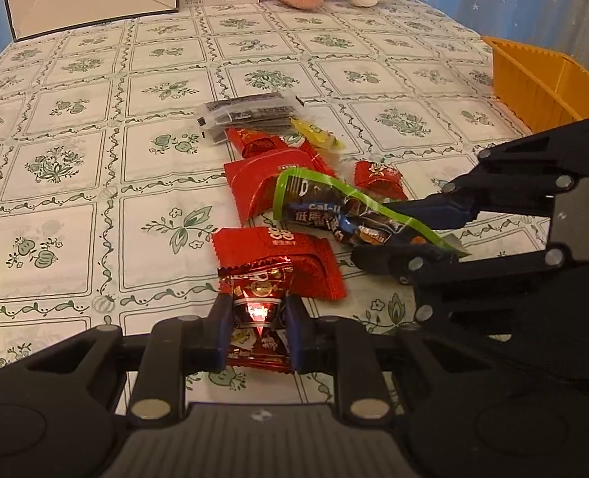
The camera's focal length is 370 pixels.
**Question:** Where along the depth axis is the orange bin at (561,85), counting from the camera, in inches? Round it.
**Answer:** 17 inches

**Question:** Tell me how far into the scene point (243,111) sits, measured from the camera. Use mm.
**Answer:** 271 millimetres

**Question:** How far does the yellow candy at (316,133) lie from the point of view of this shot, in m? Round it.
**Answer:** 0.26 metres

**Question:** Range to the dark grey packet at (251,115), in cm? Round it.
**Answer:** 27 centimetres

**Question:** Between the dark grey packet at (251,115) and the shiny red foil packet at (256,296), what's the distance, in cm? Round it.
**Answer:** 17 centimetres

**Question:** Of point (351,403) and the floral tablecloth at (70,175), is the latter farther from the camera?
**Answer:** yes

